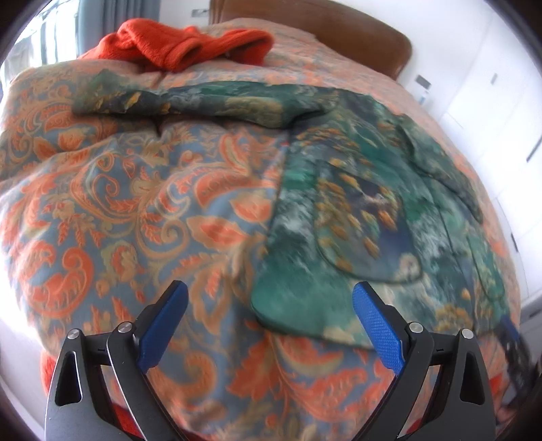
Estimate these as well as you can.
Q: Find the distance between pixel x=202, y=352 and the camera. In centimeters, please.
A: 13.5 cm
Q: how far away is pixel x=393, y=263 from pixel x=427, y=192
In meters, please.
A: 0.207 m
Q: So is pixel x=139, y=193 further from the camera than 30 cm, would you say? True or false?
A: False
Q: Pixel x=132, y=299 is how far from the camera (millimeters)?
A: 132 mm
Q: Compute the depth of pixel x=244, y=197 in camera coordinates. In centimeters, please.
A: 22.4 cm
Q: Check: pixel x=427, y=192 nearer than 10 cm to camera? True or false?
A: False
